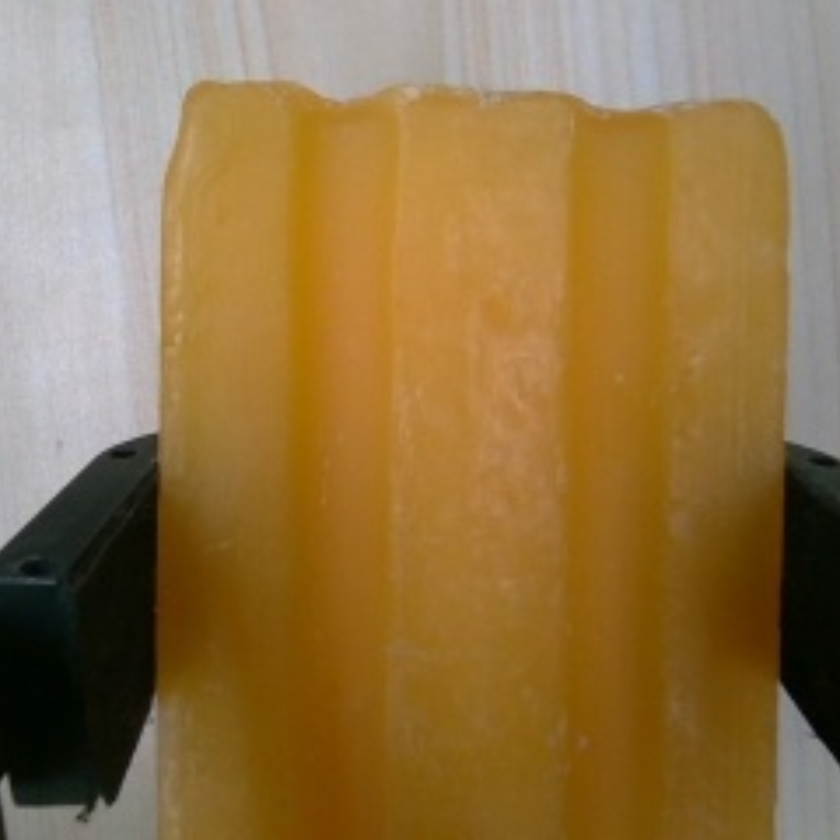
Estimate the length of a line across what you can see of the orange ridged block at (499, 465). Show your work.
Real size ≈ 6.3 cm
Edges: (163, 460), (782, 470)
Size in pixels = √((782 − 163)² + (470 − 460)²) = 619 px
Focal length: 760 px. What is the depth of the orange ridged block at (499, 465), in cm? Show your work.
Distance = focal length × real size / size in pixels = 760 × 6.3 / 619 = 7.7 cm
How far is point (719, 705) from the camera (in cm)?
7.6
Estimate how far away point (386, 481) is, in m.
0.07
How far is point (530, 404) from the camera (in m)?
0.07
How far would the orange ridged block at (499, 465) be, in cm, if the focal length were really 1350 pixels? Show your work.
Distance = focal length × real size / size in pixels = 1350 × 6.3 / 619 = 13.7 cm
